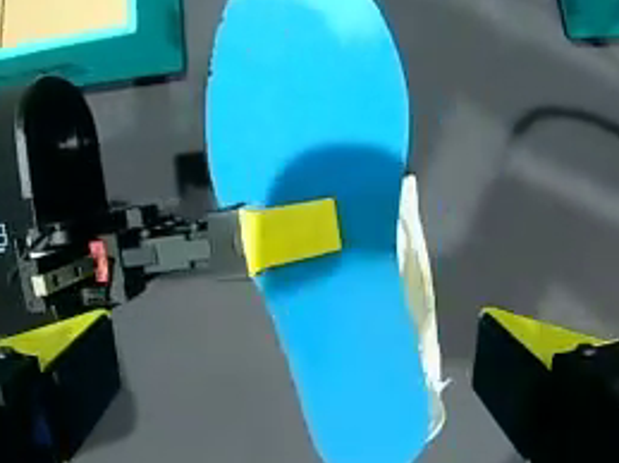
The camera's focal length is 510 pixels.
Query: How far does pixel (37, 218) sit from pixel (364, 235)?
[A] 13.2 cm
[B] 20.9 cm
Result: [A]
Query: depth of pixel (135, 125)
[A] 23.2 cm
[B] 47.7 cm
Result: [B]
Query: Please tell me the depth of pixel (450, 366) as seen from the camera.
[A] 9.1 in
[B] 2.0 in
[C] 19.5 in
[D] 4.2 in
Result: [C]
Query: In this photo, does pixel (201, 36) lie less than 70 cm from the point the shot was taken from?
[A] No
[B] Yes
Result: [B]
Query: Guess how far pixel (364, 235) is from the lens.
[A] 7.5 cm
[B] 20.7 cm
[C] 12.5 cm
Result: [B]
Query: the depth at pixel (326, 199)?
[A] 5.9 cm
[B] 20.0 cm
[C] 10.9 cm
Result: [B]
